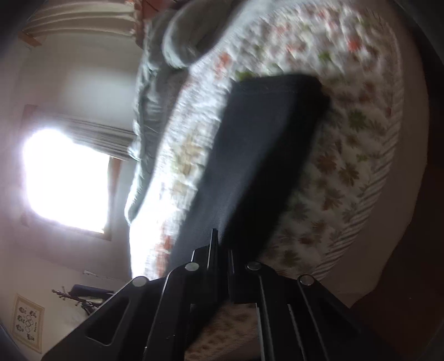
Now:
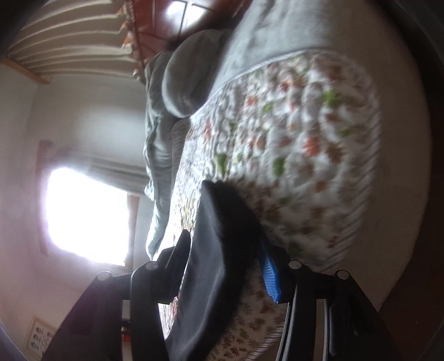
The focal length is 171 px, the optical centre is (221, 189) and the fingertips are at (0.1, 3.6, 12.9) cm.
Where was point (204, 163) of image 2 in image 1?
[215, 91]
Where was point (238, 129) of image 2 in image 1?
[268, 49]
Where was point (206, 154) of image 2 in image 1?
[221, 80]
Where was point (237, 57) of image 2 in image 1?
[259, 7]
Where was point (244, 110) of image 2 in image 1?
[273, 36]
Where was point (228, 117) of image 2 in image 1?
[254, 43]
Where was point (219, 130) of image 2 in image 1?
[242, 55]
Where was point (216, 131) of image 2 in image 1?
[238, 56]
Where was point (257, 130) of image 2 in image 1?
[293, 43]
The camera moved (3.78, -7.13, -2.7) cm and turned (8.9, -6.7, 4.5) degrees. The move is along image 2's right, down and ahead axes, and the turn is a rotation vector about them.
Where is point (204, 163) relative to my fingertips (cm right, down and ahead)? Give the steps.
In image 1: (215, 91)
Lens distortion: too large to triangulate
Estimated depth ≈ 25.8 cm
Right of the camera = (x − centre x) × depth ÷ focal length = (204 − 221) × 25.8 ÷ 171 = -2.6 cm
Down from the camera = (y − centre y) × depth ÷ focal length = (163 − 189) × 25.8 ÷ 171 = -3.9 cm
From the fingertips = (right, down, depth) − fingertips = (-2.6, -3.9, 25.8) − (0.1, 3.6, 12.9) = (-2.7, -7.5, 12.9) cm
Would the fingertips close on that exact spot? no
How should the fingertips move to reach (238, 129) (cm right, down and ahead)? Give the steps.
In image 1: (268, 49)
Lens distortion: too large to triangulate
Estimated depth ≈ 17.6 cm
Right of the camera ≈ 1.8 cm
Down from the camera ≈ -6.5 cm
From the fingertips = (right, down, depth) − fingertips = (1.8, -6.5, 17.6) − (0.1, 3.6, 12.9) = (1.7, -10.1, 4.7) cm
Would the fingertips close on that exact spot? no
